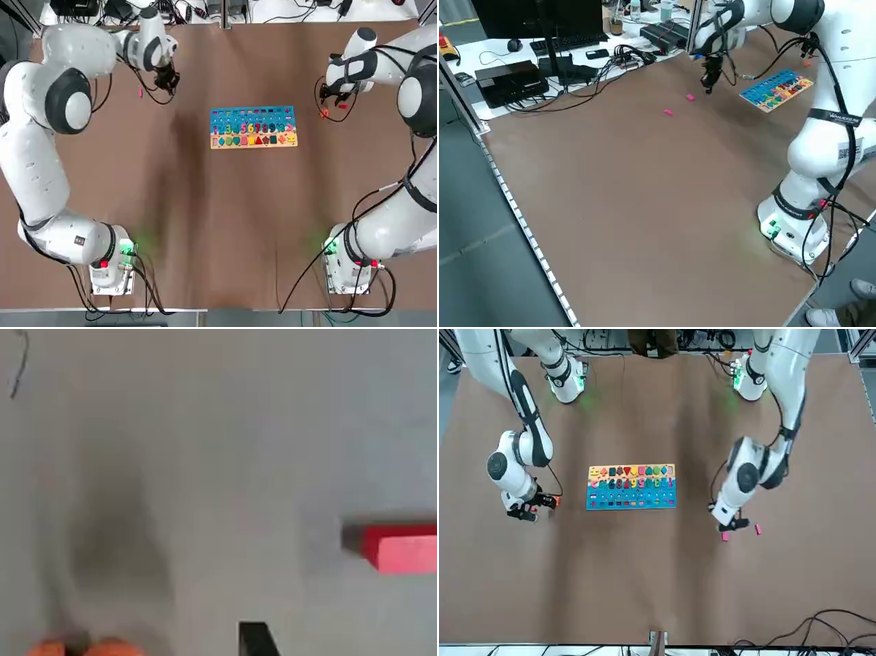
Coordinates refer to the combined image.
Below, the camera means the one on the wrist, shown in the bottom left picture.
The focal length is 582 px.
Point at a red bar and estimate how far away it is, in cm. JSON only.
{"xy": [424, 549], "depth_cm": 17.4}
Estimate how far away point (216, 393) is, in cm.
17.7
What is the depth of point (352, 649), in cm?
18.9
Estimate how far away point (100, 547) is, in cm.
18.3
